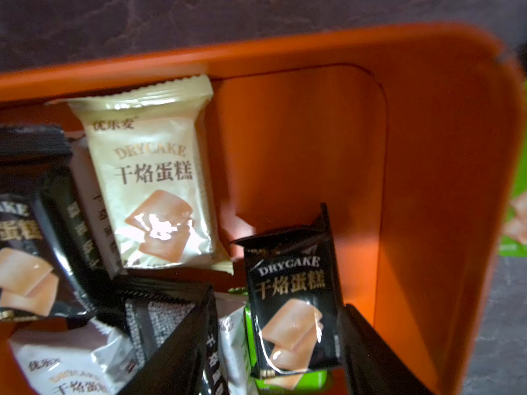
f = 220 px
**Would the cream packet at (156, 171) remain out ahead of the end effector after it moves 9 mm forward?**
yes

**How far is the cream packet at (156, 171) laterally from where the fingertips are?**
I'd say 0.046 m left.

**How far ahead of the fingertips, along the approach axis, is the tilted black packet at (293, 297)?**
Roughly 0.006 m ahead of the tips.

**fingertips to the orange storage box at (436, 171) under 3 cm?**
no

